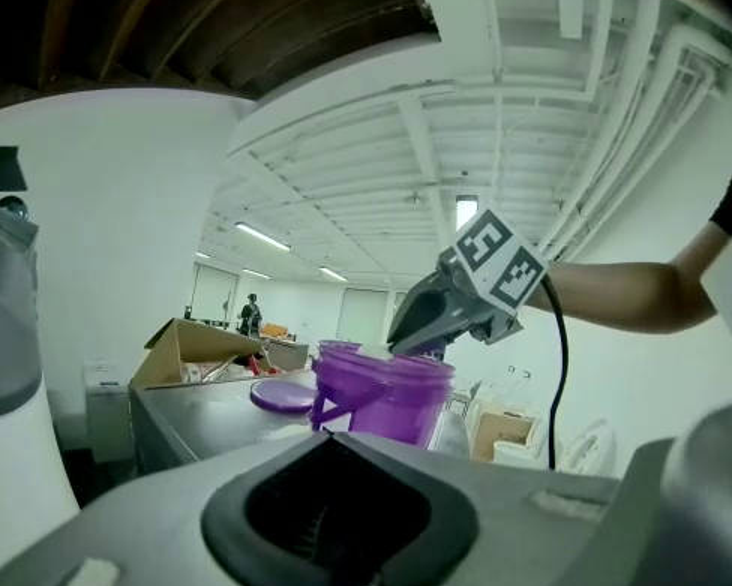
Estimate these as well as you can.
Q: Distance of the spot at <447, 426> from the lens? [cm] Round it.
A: ~47 cm
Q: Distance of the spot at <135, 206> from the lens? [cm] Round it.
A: ~75 cm
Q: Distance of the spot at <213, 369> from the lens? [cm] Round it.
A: ~73 cm
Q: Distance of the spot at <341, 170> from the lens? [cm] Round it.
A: ~222 cm
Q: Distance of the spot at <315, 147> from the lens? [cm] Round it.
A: ~191 cm
